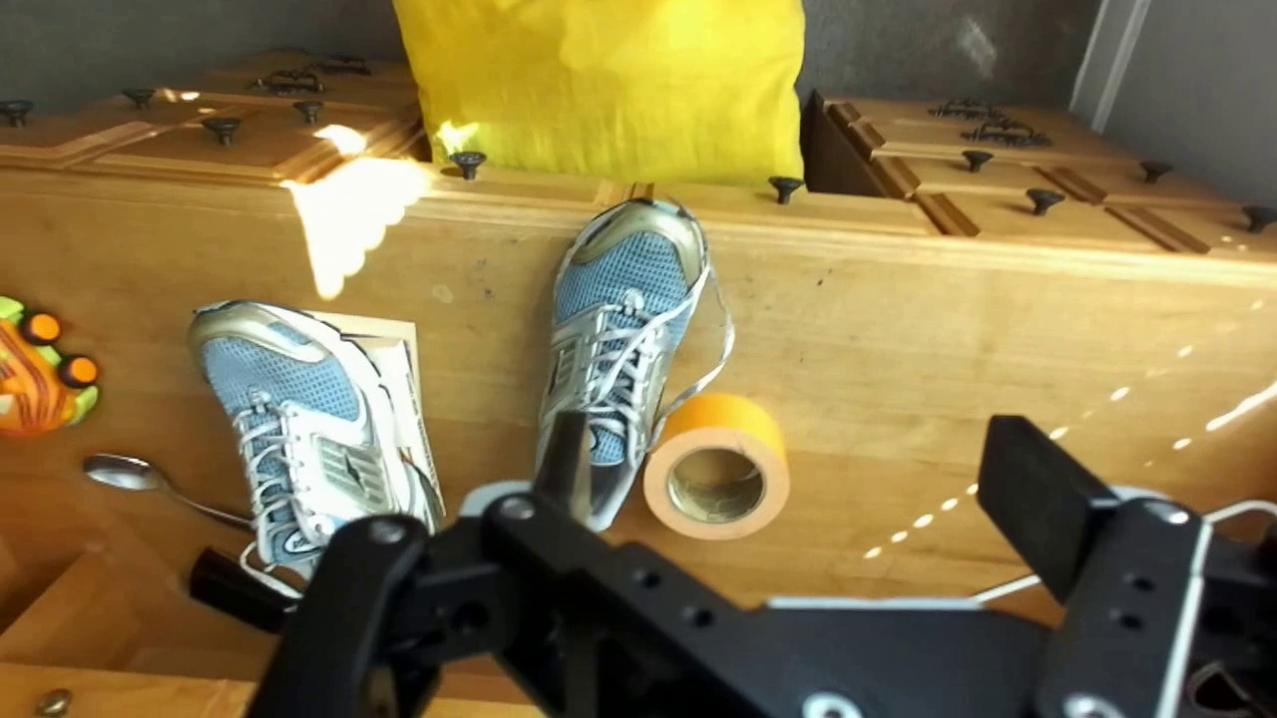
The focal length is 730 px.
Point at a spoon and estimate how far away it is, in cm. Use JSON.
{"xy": [113, 470], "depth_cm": 66.5}
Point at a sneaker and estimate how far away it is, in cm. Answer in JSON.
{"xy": [294, 380], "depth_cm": 50.5}
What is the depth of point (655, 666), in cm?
8.2
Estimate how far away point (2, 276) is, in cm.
58.9
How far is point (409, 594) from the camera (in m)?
0.099
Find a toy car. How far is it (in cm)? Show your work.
Location: (46, 380)
Edges: (49, 314), (49, 430)
Span in the image = 430 - 314 = 116 px
True span ≈ 9.5 cm
Distance from the camera = focal length × true span / span in the image = 730 × 9.5 / 116 = 59.8 cm
